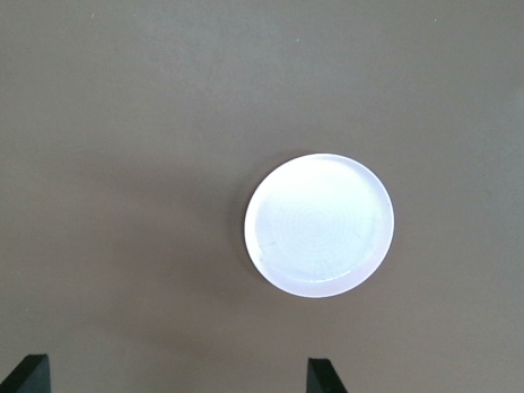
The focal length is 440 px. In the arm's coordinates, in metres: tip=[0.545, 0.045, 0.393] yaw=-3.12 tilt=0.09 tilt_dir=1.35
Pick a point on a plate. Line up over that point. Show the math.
Plate: at (320, 216)
Going straight down, the gripper lands at: (206, 193)
Offset right in the picture ≈ 0.144 m
Offset up in the picture ≈ -0.029 m
Picture right, in the arm's axes = (cos(yaw), sin(yaw)) = (cos(-3.12), sin(-3.12)) = (-1.000, -0.022)
Picture up, in the arm's axes = (-sin(yaw), cos(yaw)) = (0.022, -1.000)
Move = offset right × picture right + offset up × picture up = 0.144 × (-1.000, -0.022) + (-0.029) × (0.022, -1.000) = (-0.145, 0.026) m
Goal = tip + move = (0.545, 0.045) + (-0.145, 0.026) = (0.400, 0.071) m
Distance to move = √((-0.145)² + 0.026²) = 0.147 m
Lined up before moving (within 0.02 m)? 0.147 ≥ 0.02, so no
